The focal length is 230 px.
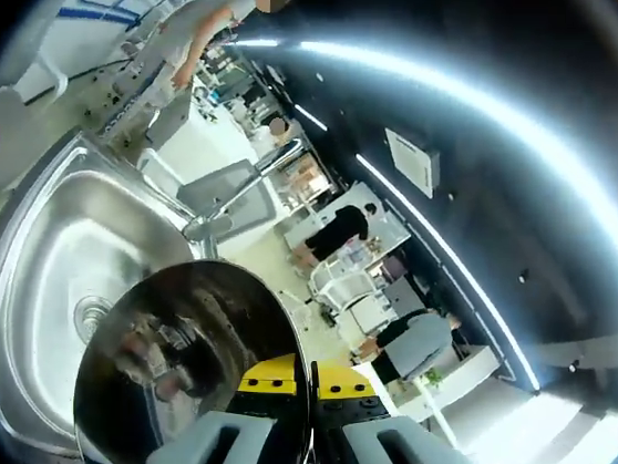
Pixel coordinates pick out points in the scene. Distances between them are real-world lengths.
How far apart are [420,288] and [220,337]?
5470 millimetres

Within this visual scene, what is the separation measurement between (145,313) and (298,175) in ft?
17.225

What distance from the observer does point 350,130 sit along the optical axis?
4483mm

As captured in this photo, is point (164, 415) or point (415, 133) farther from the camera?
point (415, 133)

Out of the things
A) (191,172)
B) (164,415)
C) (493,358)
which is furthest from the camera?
(493,358)

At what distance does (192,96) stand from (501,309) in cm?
528.5

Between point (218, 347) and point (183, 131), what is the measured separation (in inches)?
53.25

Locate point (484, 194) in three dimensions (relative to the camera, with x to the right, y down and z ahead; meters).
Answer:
(2.187, -0.502, 2.306)

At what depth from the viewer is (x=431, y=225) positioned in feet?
13.405

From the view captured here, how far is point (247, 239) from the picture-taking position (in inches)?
81.35

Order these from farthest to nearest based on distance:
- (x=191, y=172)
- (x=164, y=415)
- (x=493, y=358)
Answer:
(x=493, y=358)
(x=191, y=172)
(x=164, y=415)

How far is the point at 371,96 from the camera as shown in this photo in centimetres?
307.2

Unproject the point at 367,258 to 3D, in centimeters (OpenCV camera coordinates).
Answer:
(106.5, 48.3, 418.5)

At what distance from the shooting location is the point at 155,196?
1.401 feet

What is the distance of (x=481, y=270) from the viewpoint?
3253mm

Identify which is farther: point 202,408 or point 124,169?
point 124,169

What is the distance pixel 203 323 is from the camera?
6.50 inches

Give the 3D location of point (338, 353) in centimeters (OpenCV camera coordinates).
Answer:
(42.3, 175.7, 304.4)

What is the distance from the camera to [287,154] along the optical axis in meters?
0.329

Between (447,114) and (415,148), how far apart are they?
809 millimetres

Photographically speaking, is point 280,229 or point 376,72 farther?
point 280,229

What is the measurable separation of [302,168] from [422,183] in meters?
2.835

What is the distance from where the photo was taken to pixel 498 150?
1.689 m
